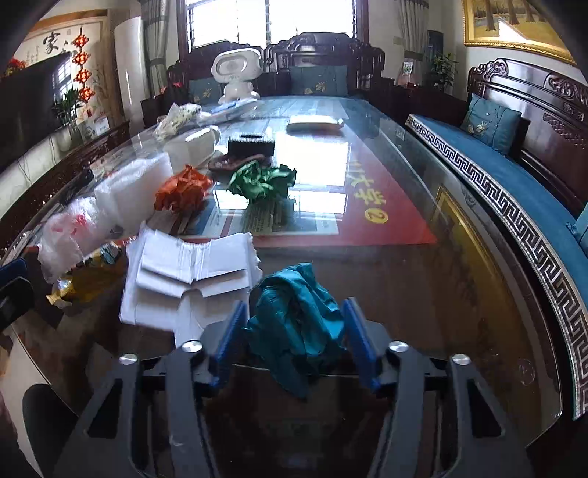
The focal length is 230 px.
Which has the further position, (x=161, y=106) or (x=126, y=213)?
(x=161, y=106)

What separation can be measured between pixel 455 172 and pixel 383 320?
3.162 ft

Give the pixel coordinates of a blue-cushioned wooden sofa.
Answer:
(515, 177)

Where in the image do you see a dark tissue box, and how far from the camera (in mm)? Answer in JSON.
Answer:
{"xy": [251, 145], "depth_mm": 292}

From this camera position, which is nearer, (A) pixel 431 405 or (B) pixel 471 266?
(A) pixel 431 405

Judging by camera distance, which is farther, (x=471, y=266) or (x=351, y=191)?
(x=351, y=191)

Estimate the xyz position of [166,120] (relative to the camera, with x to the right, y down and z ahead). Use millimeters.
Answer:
(-370, -371, 507)

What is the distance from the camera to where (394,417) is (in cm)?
4.4

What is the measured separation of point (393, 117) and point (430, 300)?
169.0 centimetres

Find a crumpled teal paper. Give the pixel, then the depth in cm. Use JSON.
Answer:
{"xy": [294, 316], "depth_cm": 10.2}

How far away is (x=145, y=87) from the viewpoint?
63.56 inches

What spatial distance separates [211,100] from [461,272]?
7.703 feet

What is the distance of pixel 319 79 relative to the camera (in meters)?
1.605

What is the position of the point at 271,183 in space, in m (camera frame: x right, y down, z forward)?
(-0.022, -0.063, 0.216)

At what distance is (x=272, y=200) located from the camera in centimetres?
23.4

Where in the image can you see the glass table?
(423,294)

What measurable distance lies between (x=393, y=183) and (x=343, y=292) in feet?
0.612

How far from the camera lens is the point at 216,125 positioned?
21.38 inches

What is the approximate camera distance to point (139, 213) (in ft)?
0.679

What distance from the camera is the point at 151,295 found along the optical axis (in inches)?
4.79

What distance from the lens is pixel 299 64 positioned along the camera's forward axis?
1.634m
